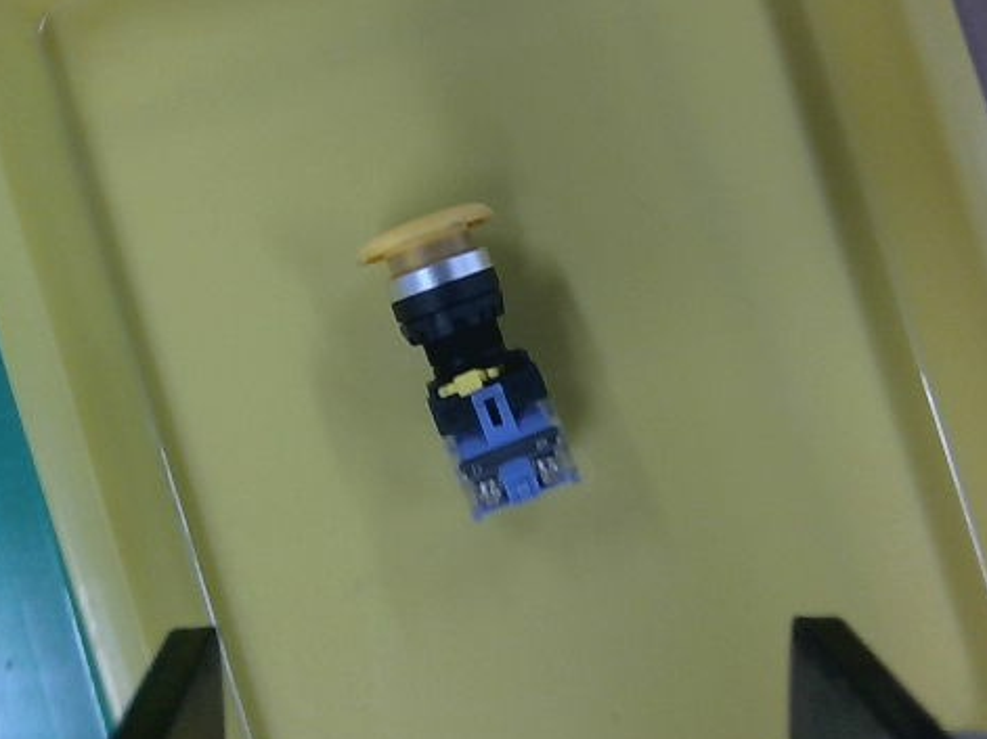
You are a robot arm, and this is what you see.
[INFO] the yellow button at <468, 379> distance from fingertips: 9.3 centimetres
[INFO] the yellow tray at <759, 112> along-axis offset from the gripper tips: 14.1 centimetres
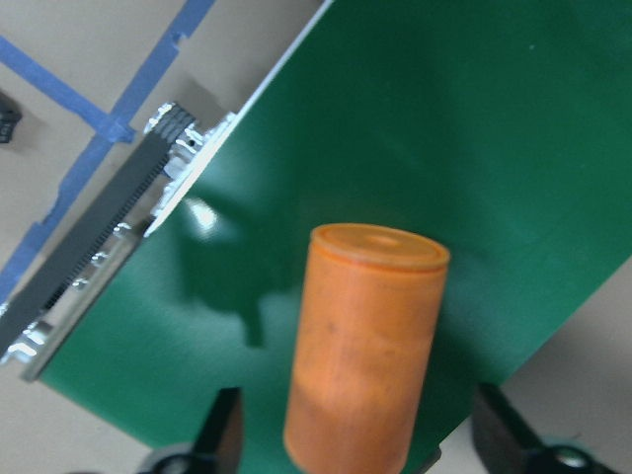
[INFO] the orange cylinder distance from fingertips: 2.9 centimetres
